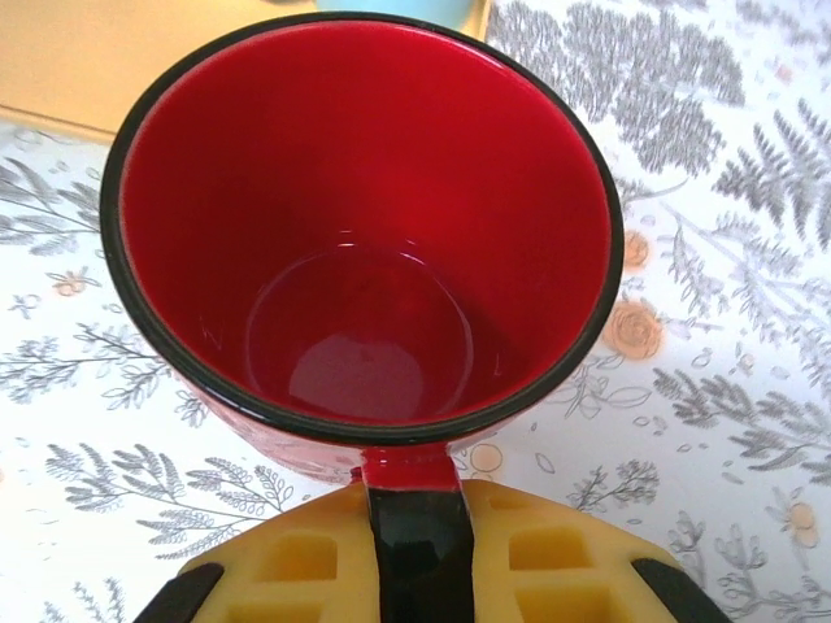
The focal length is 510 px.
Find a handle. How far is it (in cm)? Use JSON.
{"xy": [420, 518], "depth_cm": 7.2}
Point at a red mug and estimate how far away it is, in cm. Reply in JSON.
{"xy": [361, 226], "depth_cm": 15.6}
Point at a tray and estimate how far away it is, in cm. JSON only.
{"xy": [79, 57], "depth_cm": 22.1}
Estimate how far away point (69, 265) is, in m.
0.198
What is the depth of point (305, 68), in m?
0.106
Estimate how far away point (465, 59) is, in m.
0.106
